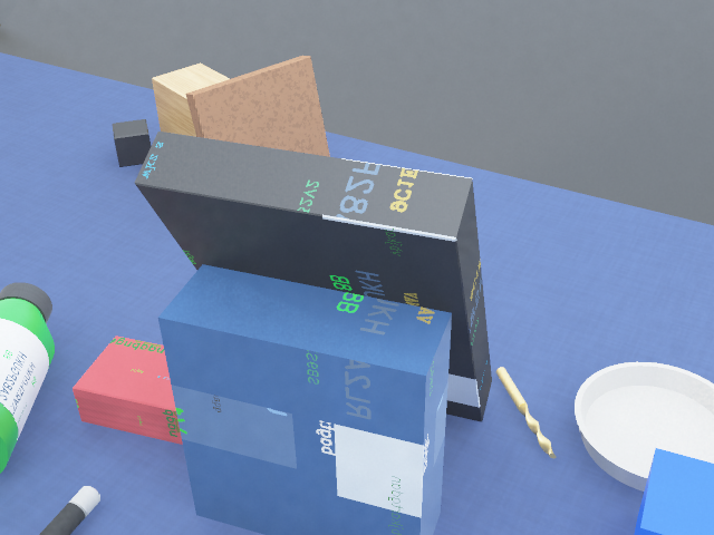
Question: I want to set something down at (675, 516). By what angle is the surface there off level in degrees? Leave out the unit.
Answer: 0

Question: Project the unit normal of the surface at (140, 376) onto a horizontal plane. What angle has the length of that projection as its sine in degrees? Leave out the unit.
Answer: 0

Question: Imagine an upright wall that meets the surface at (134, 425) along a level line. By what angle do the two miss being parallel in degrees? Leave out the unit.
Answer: 0

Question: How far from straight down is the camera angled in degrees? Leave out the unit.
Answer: 54

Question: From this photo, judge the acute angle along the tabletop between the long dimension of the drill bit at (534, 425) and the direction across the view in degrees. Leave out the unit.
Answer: 75

